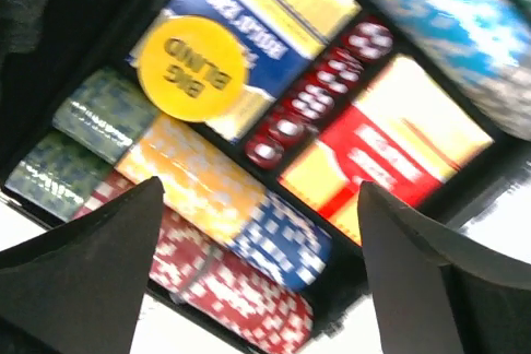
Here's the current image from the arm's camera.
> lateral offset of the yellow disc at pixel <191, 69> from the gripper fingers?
Left 3.4 centimetres
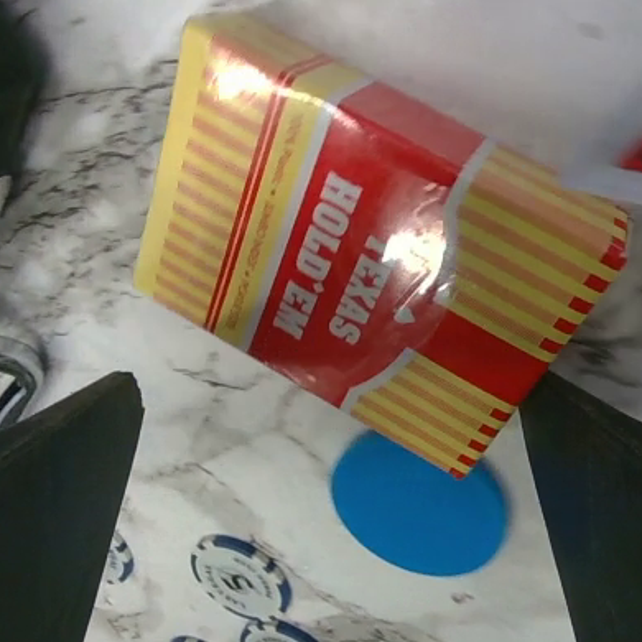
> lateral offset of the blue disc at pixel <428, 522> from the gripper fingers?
Right 2.7 centimetres
